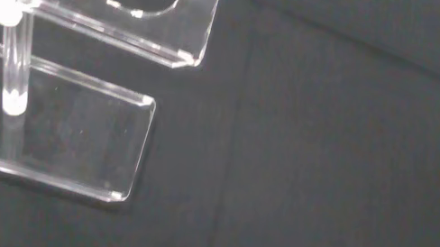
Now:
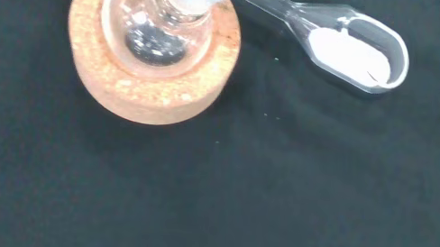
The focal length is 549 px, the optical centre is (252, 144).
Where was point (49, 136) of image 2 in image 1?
out of view
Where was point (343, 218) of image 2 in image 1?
out of view
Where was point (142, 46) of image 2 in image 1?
out of view
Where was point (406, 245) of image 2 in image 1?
out of view
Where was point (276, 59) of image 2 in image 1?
out of view
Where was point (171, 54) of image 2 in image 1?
out of view
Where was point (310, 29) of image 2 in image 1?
out of view
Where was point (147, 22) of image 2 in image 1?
out of view
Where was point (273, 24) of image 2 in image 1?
out of view
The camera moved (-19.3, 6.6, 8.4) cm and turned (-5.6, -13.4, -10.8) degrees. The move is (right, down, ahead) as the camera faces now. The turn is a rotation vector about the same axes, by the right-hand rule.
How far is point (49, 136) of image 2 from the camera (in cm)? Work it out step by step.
Same point in image 1: out of view, so can't triangulate
Depth by eye ~ 26.1 cm
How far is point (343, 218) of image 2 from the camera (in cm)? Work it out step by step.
Same point in image 1: out of view, so can't triangulate
Depth by eye ~ 28.9 cm
